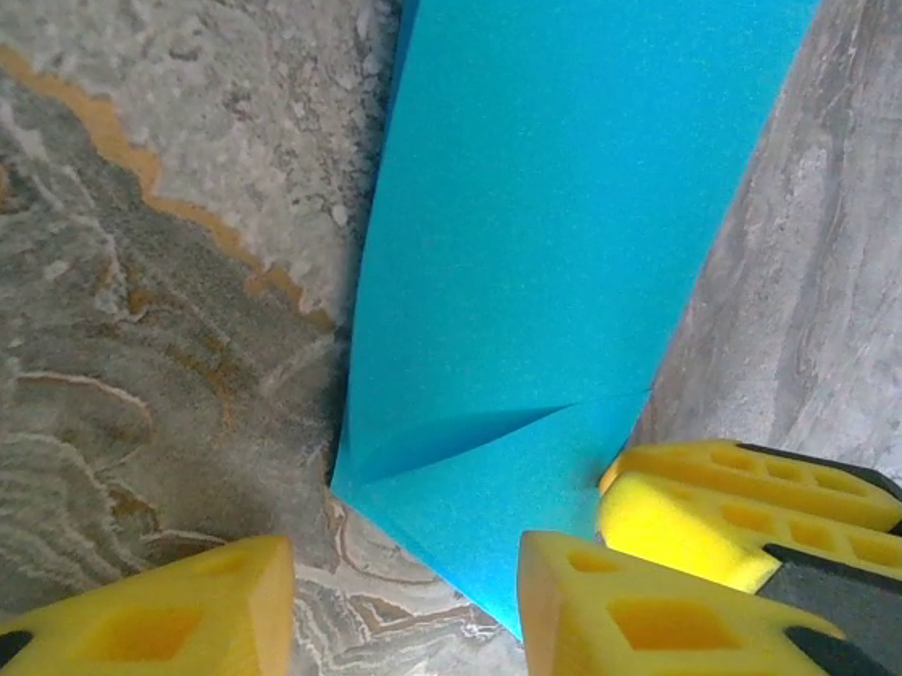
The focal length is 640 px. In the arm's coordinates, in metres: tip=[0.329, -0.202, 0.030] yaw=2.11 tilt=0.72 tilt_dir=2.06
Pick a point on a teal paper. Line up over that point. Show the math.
Teal paper: pixel (588, 87)
Going straight down, the gripper lands at: (342, 515)
Error right in the image ≈ 0.049 m
Error up in the image ≈ 0.061 m
Image right, in the arm's axes = (cos(yaw), sin(yaw)) = (cos(2.11), sin(2.11)) = (-0.513, 0.858)
Image up, in the arm's axes = (-sin(yaw), cos(yaw)) = (-0.858, -0.513)
Move = error right × image right + error up × image up = 0.049 × (-0.513, 0.858) + 0.061 × (-0.858, -0.513) = (-0.077, 0.011) m
Goal = tip + move = (0.329, -0.202) + (-0.077, 0.011) = (0.252, -0.191) m
Distance to move = √((-0.077)² + 0.011²) = 0.078 m
Lined up before the move (within 0.02 m)? 0.078 ≥ 0.02, so no
